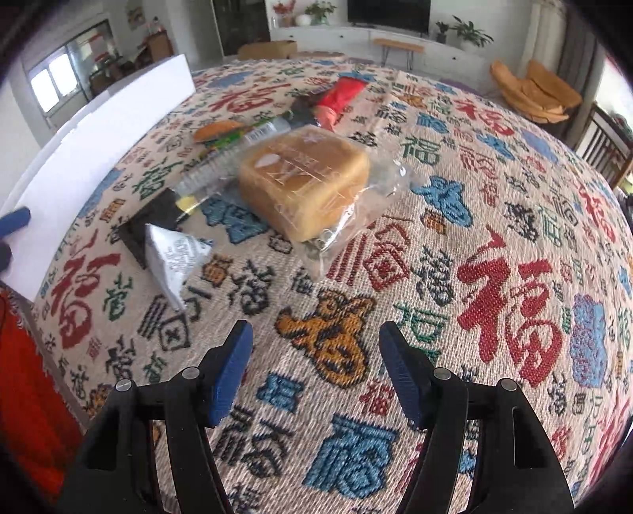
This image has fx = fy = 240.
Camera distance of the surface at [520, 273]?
5.7 inches or so.
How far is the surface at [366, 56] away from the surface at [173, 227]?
Roughly 106.9 inches.
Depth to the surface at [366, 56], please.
I'd say 70.9 inches.
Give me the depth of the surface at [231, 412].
About 4.5 inches.
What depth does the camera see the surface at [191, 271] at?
The depth is 6.5 inches.
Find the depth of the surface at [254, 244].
Approximately 6.7 inches.
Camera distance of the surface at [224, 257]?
About 6.6 inches.
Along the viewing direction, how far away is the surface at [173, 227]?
6.9 inches, roughly.
